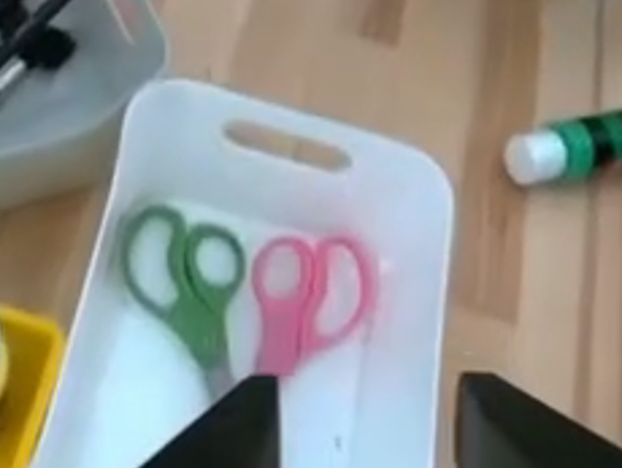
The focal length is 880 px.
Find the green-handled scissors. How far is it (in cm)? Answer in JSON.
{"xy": [196, 315], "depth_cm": 39.4}
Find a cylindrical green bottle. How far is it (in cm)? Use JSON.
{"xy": [555, 152], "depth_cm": 46.9}
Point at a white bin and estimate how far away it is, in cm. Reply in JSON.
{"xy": [363, 393], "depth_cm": 40.1}
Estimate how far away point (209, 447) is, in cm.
8.2
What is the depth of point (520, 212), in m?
0.483
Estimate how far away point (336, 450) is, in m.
0.389
